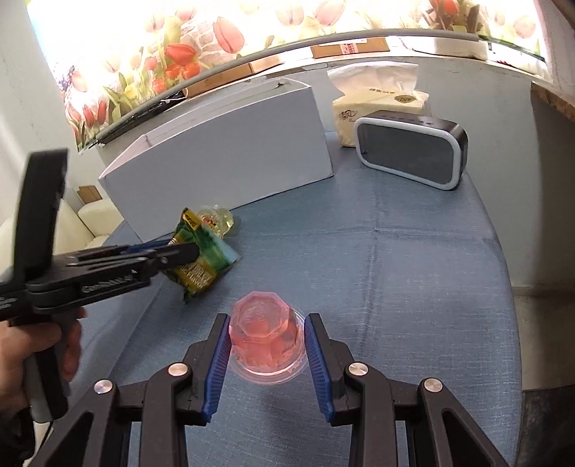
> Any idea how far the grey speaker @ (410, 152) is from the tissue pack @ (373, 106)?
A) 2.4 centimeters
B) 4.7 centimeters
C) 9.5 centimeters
C
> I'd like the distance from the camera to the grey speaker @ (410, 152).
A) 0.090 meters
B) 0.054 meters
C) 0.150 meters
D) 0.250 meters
D
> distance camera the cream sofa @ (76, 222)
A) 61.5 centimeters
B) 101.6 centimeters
B
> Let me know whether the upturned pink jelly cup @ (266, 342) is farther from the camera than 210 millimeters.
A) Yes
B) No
B
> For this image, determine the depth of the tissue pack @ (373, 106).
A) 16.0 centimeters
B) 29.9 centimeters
B
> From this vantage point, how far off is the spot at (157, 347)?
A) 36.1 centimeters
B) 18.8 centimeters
B
